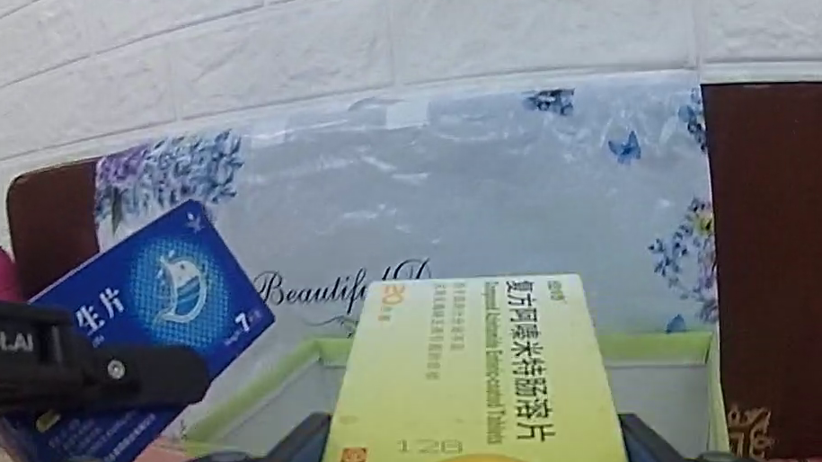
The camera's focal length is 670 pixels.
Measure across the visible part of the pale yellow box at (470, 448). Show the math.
Actual span ≈ 5.5 cm
Opposite edges: (325, 453), (621, 444)
Span in the image = √((621 − 325)² + (453 − 444)²) = 296 px
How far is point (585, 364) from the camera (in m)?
0.139
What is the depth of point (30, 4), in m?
0.534
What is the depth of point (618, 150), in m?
0.397
